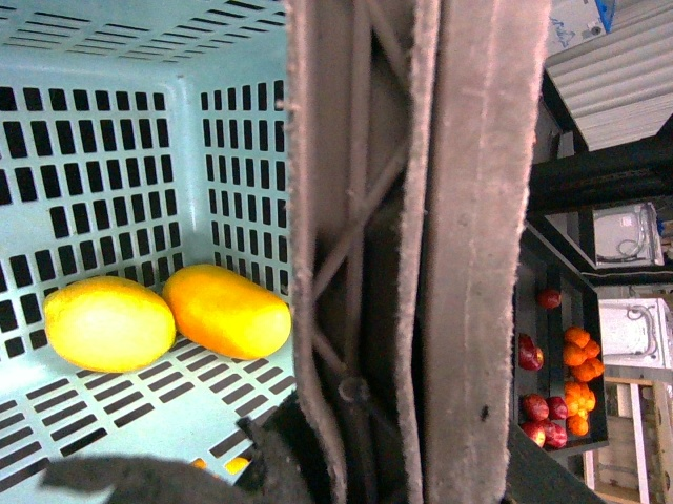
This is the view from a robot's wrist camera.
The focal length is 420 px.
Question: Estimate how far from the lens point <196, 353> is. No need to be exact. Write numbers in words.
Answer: Thirty centimetres.

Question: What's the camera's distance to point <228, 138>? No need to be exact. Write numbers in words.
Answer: Thirty-one centimetres.

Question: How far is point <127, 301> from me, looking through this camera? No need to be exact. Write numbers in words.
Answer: Twenty-seven centimetres.

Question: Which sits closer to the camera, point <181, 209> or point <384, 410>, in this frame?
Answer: Point <384, 410>.

